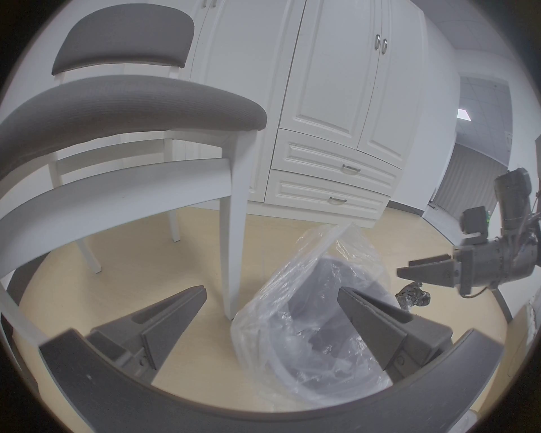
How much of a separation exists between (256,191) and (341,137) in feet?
1.586

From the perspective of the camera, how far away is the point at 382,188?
0.730 meters

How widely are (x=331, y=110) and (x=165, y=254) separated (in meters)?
0.885

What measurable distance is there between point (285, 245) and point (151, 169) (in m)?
0.586

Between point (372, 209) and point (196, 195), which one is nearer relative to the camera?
point (196, 195)

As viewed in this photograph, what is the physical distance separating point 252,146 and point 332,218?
31.90 inches

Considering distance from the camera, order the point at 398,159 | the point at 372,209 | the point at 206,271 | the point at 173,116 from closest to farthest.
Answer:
the point at 173,116 < the point at 206,271 < the point at 398,159 < the point at 372,209

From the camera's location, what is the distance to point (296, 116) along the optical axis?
529mm

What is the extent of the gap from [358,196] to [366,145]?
0.936ft

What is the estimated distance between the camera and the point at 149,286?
1.098 ft

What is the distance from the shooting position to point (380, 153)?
62.5 cm

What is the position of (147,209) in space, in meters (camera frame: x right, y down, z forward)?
(-0.094, -0.007, 0.091)

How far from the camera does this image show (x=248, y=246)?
583 millimetres

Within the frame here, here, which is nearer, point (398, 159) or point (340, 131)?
point (340, 131)

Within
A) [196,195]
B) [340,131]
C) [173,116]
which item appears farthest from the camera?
[340,131]

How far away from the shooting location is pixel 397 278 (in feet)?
1.754

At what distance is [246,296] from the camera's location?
399 mm

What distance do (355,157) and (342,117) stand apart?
0.205 meters

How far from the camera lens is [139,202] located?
0.280 feet

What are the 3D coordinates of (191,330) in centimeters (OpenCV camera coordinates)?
(-19.5, 28.1, 27.7)

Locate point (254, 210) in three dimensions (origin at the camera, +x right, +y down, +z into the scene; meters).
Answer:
(-0.083, -0.037, 0.779)

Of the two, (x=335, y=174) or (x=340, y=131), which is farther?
(x=335, y=174)

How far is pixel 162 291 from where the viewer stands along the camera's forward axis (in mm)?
337
